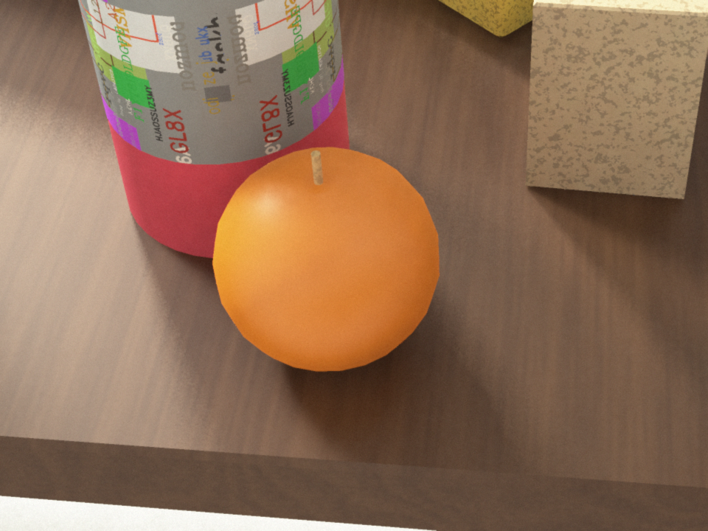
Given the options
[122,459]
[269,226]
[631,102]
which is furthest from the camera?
[631,102]

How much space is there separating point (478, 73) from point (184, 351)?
0.520 ft

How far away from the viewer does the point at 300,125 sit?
1.337ft

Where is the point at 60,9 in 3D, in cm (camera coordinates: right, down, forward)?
(-11.5, -10.0, 53.6)

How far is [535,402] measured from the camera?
15.25 inches

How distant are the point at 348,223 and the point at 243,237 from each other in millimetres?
29

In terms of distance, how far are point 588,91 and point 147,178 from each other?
13.7 centimetres

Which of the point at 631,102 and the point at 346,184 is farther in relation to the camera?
the point at 631,102

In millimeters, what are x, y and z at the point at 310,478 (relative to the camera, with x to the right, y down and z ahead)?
(-12, 59, 382)

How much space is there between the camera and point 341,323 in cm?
36.3

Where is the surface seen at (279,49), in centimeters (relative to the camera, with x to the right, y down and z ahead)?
(-2.1, -6.1, 38.4)

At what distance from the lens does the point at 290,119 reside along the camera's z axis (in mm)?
403

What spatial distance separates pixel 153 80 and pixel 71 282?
0.262ft

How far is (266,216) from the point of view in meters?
0.366

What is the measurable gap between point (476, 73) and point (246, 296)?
163 millimetres

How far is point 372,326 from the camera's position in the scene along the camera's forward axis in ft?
1.203

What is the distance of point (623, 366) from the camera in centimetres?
39.4

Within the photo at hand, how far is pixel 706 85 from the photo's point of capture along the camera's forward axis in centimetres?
48.0

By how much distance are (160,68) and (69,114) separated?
0.387ft

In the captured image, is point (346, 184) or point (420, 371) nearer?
point (346, 184)

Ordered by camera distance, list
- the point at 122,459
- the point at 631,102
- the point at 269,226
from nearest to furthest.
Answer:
the point at 269,226 < the point at 122,459 < the point at 631,102

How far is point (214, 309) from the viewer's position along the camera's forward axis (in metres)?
0.419

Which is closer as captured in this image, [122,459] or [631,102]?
[122,459]
